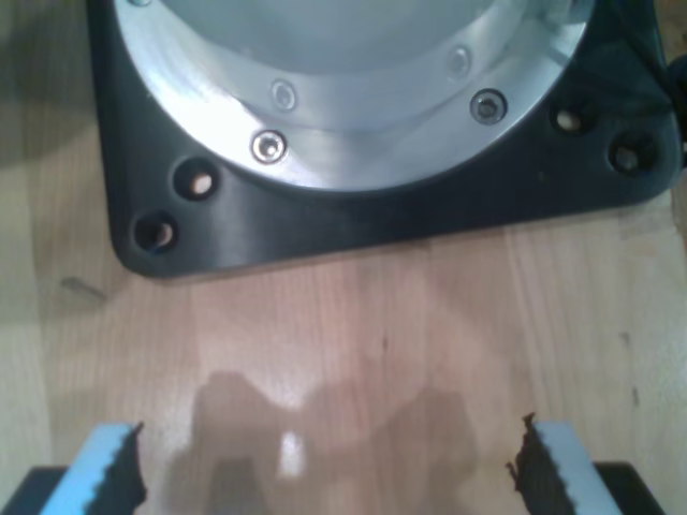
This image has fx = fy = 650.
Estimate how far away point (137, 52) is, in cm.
16.4
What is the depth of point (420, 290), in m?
0.169
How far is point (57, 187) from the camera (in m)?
0.182
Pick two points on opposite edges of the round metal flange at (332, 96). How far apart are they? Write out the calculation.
Physical size ≈ 9.3 cm
Endpoints: (154, 96), (543, 96)
Apparent size = 543 - 154 = 389 px
